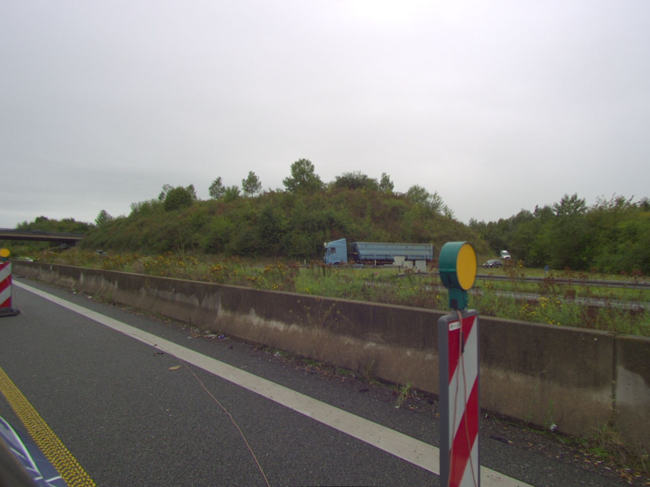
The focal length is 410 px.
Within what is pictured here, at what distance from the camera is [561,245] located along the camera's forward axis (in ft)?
122

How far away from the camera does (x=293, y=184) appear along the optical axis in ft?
258

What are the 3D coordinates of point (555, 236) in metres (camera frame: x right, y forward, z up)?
(23.28, 39.95, 0.67)

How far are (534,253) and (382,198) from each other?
38.8m

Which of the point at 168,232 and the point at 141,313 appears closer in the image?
the point at 141,313

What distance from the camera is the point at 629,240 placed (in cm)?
3188

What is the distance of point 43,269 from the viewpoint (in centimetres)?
2002

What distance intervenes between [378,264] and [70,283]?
39.3m

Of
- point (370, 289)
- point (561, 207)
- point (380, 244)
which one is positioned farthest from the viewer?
point (380, 244)

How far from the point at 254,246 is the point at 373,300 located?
55777 mm

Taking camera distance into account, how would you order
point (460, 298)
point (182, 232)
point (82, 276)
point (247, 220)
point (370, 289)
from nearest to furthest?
1. point (460, 298)
2. point (370, 289)
3. point (82, 276)
4. point (247, 220)
5. point (182, 232)

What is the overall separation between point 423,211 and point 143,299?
228 ft

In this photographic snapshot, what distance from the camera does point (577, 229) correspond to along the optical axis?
3596cm

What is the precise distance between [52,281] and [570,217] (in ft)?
134

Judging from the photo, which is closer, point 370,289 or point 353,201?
point 370,289

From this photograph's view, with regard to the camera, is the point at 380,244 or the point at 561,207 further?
the point at 380,244

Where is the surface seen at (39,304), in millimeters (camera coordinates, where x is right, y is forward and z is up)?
(-7666, 11258, -1613)

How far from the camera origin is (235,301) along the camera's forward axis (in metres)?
6.87

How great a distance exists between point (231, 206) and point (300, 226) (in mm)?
20508

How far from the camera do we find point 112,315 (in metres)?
9.27

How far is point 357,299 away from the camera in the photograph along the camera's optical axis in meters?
5.94

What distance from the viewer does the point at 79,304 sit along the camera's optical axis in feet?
37.3

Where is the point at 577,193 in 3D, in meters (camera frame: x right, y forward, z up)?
(24.31, 37.99, 4.65)
